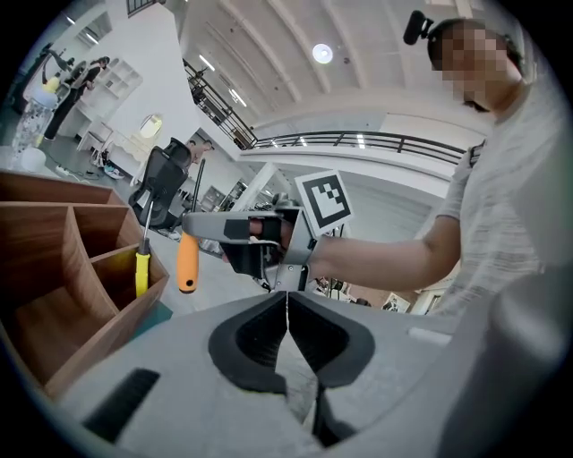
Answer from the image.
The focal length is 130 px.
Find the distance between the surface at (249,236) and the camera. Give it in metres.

Approx. 0.131 m

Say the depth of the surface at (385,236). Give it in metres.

Approx. 3.292 m

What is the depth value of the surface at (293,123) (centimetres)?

Approx. 425.1 cm

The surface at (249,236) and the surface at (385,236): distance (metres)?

Approx. 4.243 m

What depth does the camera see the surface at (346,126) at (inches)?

Approx. 130.8 in

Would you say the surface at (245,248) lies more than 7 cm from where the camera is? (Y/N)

Y

